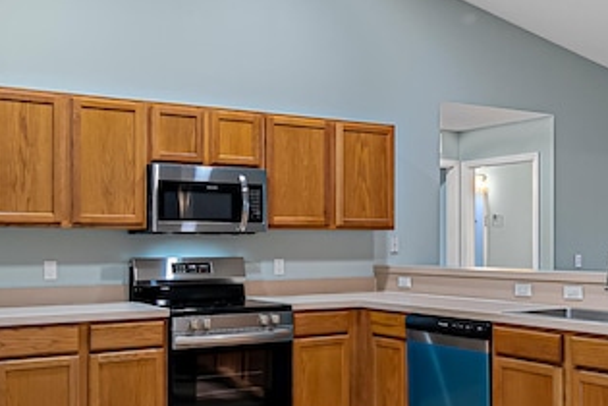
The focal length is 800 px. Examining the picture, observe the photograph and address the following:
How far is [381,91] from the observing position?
5.77 m

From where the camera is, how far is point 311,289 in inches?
212

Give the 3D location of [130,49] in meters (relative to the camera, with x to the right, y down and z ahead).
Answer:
(-1.03, -0.91, 4.79)

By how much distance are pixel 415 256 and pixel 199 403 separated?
2265 mm

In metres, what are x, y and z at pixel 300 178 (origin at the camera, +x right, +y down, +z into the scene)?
(-0.03, -0.15, 5.03)

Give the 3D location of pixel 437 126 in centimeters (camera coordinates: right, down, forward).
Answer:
(98, -56, 605)

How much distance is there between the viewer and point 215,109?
186 inches

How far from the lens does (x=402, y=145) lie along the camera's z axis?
19.2 ft

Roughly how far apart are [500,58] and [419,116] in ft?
3.14

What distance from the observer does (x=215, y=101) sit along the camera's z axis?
200 inches

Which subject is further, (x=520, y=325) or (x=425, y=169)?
(x=425, y=169)

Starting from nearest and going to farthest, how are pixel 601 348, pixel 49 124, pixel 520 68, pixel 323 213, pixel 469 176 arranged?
pixel 601 348 → pixel 49 124 → pixel 323 213 → pixel 520 68 → pixel 469 176

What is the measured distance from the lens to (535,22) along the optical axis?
640 cm

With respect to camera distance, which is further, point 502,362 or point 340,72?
point 340,72

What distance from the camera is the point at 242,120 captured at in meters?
4.81

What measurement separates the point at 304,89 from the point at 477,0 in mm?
1666

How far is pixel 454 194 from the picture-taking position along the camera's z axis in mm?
7963

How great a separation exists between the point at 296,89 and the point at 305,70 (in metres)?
0.16

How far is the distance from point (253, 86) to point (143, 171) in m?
1.16

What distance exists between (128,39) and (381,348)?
2349mm

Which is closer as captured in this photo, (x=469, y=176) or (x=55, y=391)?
(x=55, y=391)

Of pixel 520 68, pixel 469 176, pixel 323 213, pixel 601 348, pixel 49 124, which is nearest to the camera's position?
pixel 601 348

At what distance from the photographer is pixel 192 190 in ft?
14.9
